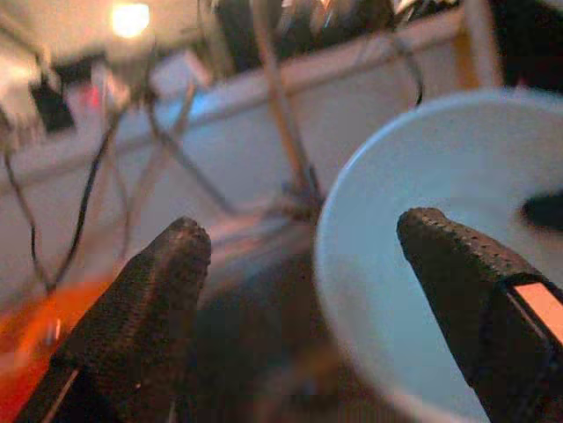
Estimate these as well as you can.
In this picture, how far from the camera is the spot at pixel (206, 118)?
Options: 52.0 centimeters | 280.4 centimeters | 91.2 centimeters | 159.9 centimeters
52.0 centimeters
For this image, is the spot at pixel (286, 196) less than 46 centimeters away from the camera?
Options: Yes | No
No
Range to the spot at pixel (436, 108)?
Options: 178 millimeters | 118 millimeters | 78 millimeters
178 millimeters
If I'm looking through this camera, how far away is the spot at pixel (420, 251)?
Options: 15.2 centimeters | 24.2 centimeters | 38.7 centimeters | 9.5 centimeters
9.5 centimeters
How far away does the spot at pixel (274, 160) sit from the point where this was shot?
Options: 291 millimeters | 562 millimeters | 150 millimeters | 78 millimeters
562 millimeters
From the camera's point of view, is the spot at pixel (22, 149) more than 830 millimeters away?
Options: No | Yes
No
